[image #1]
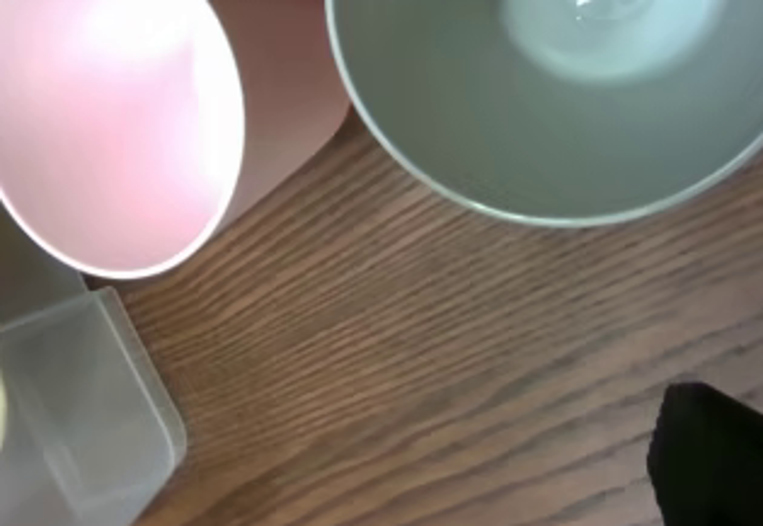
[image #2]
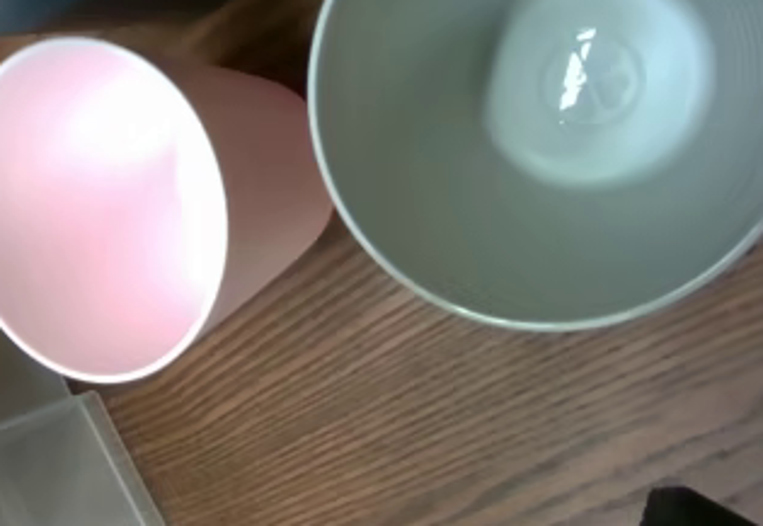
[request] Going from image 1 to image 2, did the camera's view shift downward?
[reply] No.
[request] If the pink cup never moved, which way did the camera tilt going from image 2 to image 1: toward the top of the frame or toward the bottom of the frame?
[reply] Toward the bottom of the frame.
